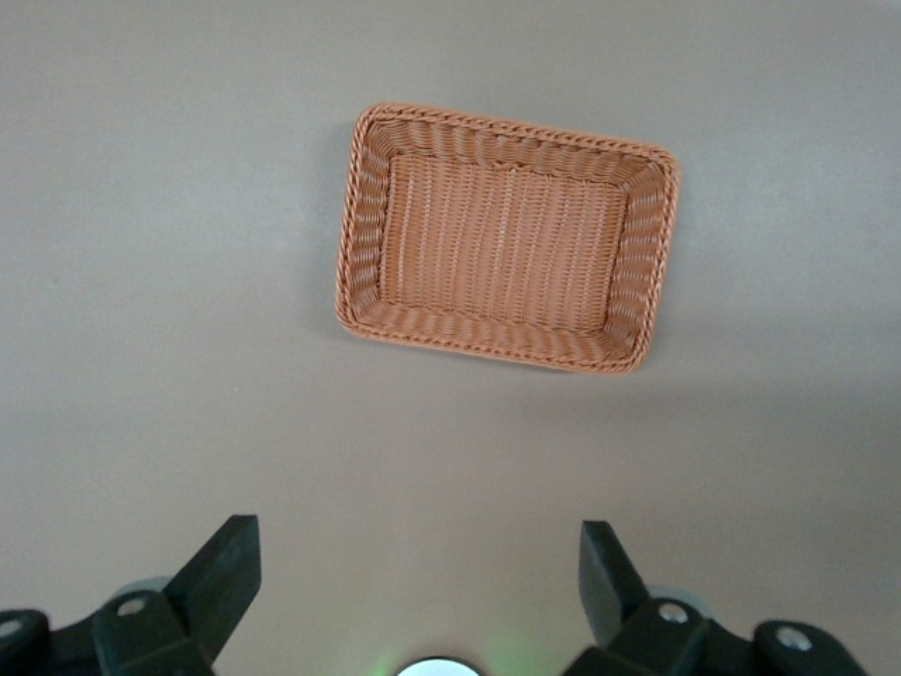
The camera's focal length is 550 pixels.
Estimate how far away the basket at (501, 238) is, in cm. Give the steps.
True span ≈ 30.6 cm
Edge pixels: (344, 214), (664, 264)
Span in pixels = √((664 − 344)² + (264 − 214)²) = 324 px
Distance = focal length × true span / span in pixels = 550 × 30.6 / 324 = 51.9 cm
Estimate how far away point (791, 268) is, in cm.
58.0
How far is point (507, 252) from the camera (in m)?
0.572
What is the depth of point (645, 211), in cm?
53.3
